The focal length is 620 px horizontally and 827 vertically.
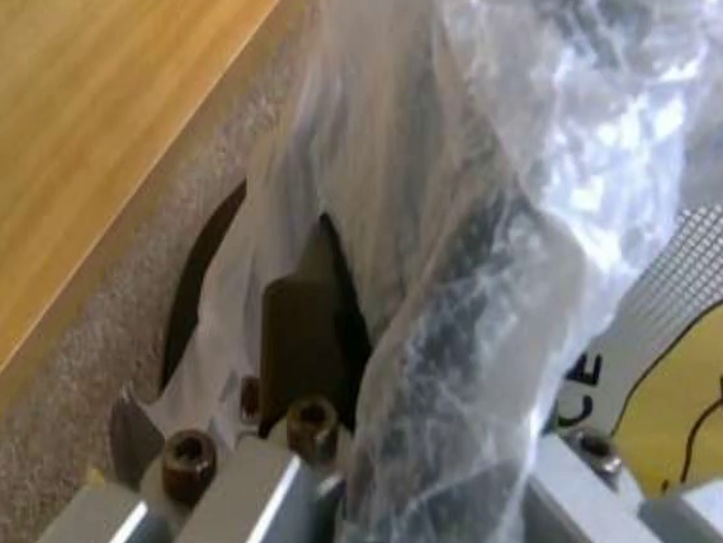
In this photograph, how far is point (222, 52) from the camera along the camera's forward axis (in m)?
0.307

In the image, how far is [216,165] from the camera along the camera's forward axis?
39.0 cm

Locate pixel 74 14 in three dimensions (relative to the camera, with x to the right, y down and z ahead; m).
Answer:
(-0.135, -0.091, 0.274)

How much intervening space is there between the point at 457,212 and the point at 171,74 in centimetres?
23.2

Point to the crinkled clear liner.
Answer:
[490,190]

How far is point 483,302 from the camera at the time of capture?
0.091 m

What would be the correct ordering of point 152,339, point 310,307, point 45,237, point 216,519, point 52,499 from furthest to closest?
point 152,339 → point 52,499 → point 45,237 → point 310,307 → point 216,519

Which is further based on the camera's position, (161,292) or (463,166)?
(161,292)

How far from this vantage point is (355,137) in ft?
0.432

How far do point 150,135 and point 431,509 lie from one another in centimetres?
23.1

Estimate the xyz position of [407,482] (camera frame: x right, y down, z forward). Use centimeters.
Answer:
(0.6, 2.3, 9.0)

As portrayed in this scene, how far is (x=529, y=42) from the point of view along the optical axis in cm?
10.2

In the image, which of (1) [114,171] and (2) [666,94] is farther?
(1) [114,171]

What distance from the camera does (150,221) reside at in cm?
36.4

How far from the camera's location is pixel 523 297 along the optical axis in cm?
9.2

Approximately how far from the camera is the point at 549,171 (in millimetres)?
94

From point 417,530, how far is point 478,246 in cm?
3.2

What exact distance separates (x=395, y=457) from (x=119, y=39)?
24.8 centimetres
